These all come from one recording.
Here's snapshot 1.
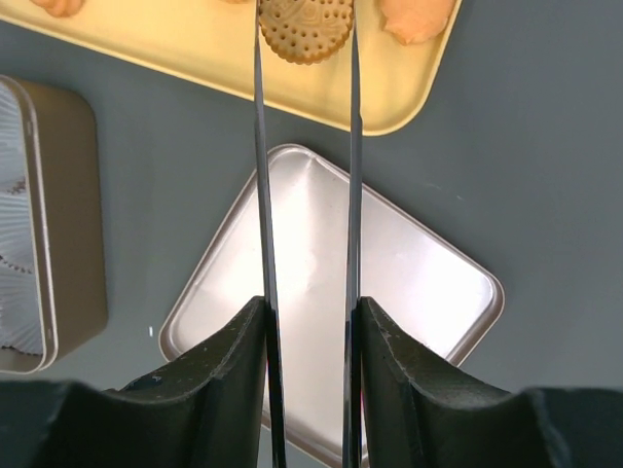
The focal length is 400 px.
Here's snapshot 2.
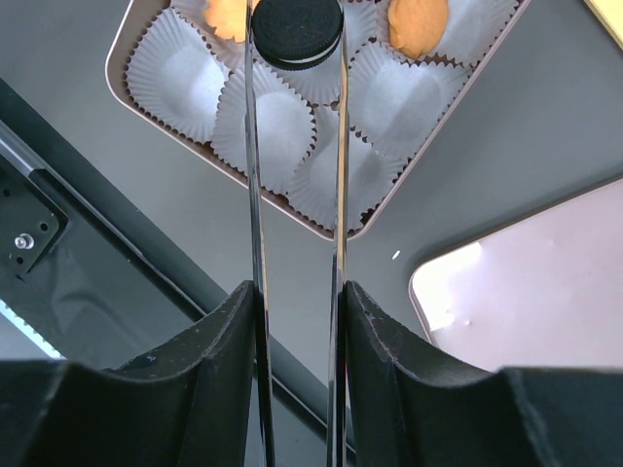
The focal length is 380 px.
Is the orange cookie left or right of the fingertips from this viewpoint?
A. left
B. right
B. right
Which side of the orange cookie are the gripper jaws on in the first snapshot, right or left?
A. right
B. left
B. left
